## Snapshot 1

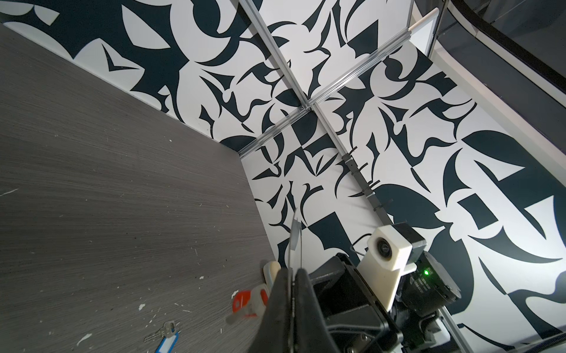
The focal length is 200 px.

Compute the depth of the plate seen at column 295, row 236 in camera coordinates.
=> 0.092 m
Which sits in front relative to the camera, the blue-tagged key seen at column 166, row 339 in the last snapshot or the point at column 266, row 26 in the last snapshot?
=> the blue-tagged key seen at column 166, row 339 in the last snapshot
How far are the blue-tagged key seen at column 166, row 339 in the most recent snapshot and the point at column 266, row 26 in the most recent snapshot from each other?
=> 0.735 m
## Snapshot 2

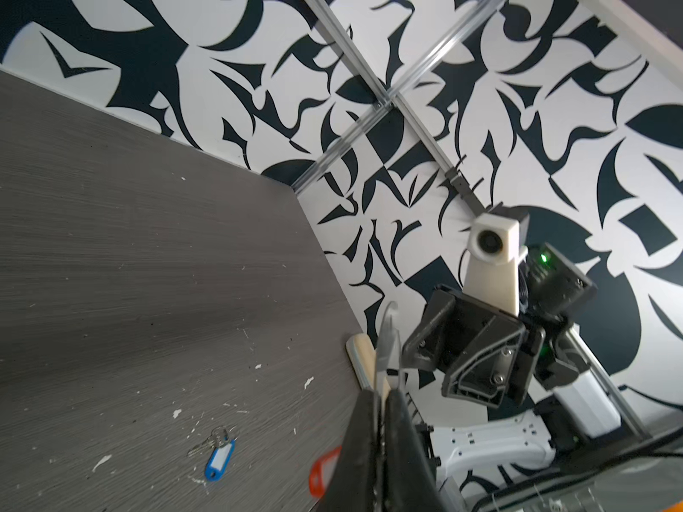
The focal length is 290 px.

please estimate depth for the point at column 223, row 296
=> 0.535 m
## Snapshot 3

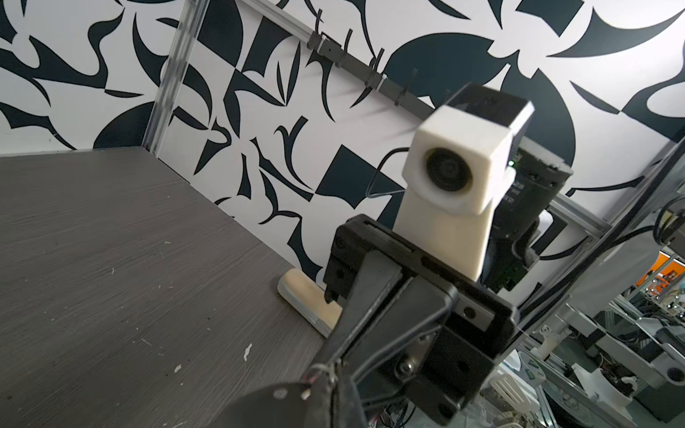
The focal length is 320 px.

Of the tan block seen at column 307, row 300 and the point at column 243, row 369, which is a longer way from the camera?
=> the tan block seen at column 307, row 300
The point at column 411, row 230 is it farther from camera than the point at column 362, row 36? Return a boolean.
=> false
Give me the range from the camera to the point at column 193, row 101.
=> 0.841 m
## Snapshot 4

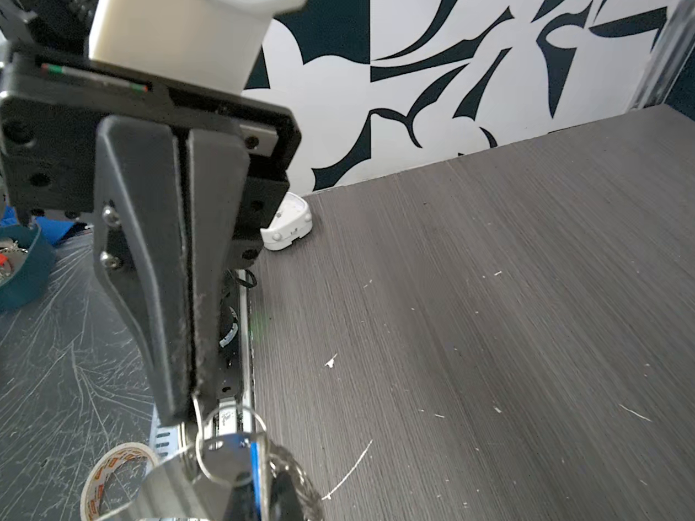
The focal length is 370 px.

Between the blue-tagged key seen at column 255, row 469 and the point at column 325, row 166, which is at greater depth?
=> the point at column 325, row 166
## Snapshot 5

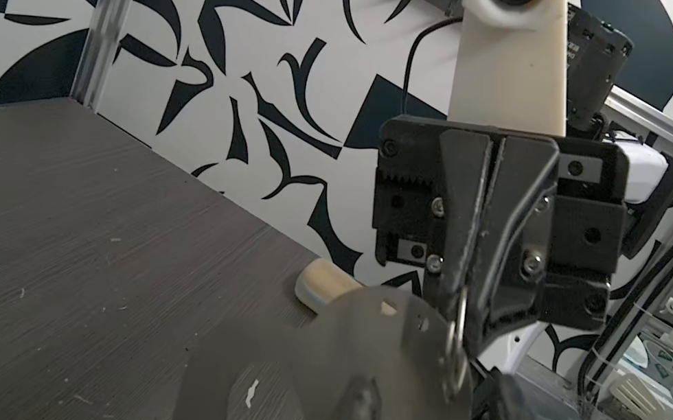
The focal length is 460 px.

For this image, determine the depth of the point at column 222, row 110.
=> 0.878 m
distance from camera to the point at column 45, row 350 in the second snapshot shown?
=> 0.337 m
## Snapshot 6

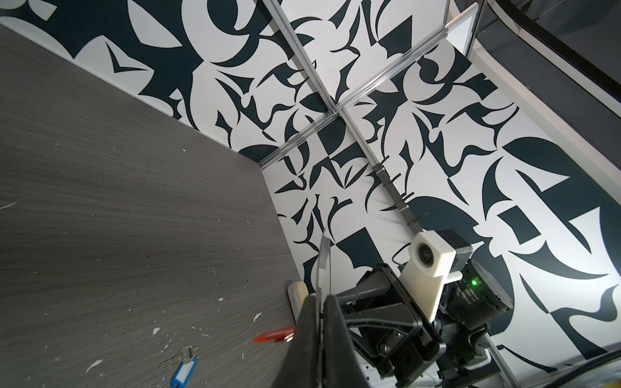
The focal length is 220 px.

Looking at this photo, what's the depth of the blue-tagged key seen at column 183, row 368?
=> 0.343 m
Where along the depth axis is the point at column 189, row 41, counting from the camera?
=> 0.537 m
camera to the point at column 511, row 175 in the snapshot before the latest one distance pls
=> 0.142 m
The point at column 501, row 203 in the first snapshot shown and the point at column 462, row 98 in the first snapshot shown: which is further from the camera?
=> the point at column 462, row 98 in the first snapshot shown
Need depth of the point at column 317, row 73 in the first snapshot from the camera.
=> 0.855 m
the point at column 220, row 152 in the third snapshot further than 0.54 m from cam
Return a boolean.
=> true
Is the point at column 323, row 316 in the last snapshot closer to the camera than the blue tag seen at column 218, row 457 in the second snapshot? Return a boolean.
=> true
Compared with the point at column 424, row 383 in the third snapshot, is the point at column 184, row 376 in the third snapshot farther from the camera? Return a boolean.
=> true
